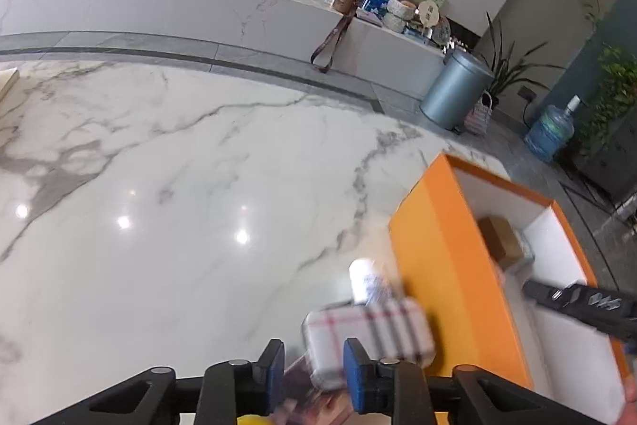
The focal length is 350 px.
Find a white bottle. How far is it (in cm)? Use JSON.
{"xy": [364, 278], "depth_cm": 31.0}
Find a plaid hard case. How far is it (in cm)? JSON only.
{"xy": [378, 326], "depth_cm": 26.1}
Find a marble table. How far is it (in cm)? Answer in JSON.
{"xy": [151, 212], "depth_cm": 30.0}
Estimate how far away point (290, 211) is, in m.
0.363
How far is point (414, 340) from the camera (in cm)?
26.5
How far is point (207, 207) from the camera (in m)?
0.326
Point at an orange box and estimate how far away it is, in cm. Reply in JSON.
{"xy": [440, 250], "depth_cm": 30.5}
